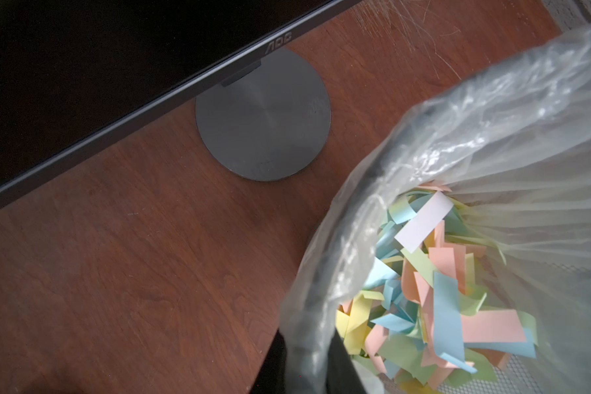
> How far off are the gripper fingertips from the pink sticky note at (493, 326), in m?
Roughly 0.153 meters.
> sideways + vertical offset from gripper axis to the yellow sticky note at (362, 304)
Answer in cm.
The gripper should go 4.6 centimeters right and 7.7 centimeters down.
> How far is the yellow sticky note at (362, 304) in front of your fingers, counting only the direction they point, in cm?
7.2 centimeters ahead.
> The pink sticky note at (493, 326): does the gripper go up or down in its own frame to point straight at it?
For pointing at the pink sticky note at (493, 326), the required vertical shift in the gripper frame is down.
